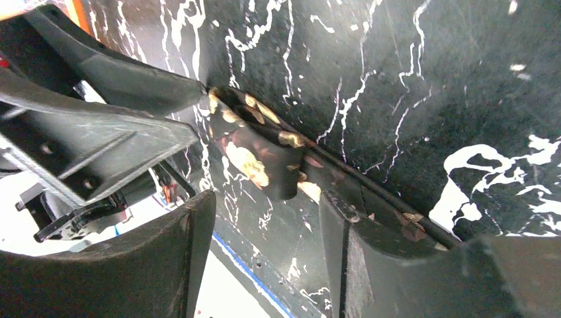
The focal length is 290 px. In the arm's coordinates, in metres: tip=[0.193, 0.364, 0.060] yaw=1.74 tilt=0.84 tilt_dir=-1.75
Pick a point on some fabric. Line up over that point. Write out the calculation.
Fabric: pixel (273, 155)
Where the gripper would land: (283, 184)
Gap right in the image ~ -0.005 m
Gap up in the image ~ 0.018 m
Image right, in the arm's axes = (cos(yaw), sin(yaw)) = (cos(1.74), sin(1.74)) = (-0.168, 0.986)
Image up, in the arm's axes = (-sin(yaw), cos(yaw)) = (-0.986, -0.168)
Move = gap right * image right + gap up * image up = -0.005 * (-0.168, 0.986) + 0.018 * (-0.986, -0.168) = (-0.017, -0.008) m
New position = tip + move = (0.193, 0.364) + (-0.017, -0.008) = (0.176, 0.356) m
Distance to move = sqrt((-0.017)**2 + (-0.008)**2) = 0.019 m
Lined up to begin with (within 0.02 m)? 0.019 < 0.02, so yes
